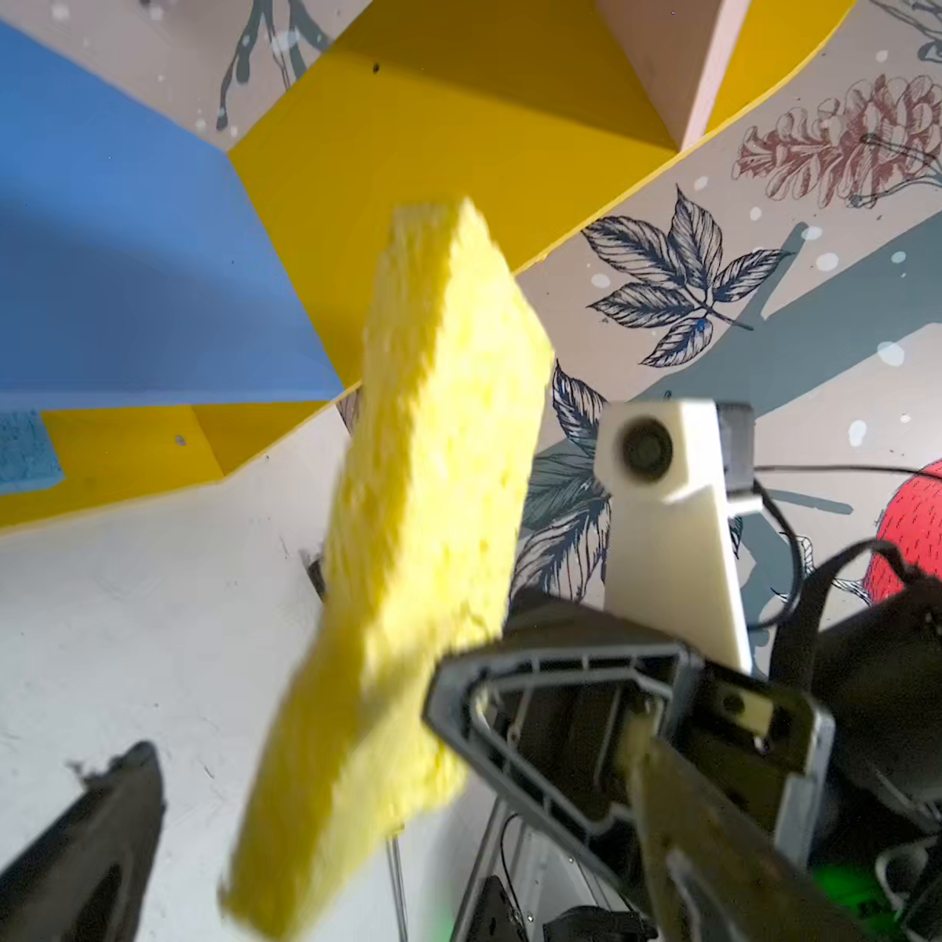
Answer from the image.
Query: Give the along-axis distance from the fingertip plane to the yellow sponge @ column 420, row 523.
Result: 0.9 in.
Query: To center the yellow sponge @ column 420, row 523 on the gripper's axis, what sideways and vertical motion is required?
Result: Right by 0.2 in and up by 1.3 in.
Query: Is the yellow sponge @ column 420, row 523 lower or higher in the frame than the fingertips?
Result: Higher.
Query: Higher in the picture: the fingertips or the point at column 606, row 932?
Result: The fingertips.
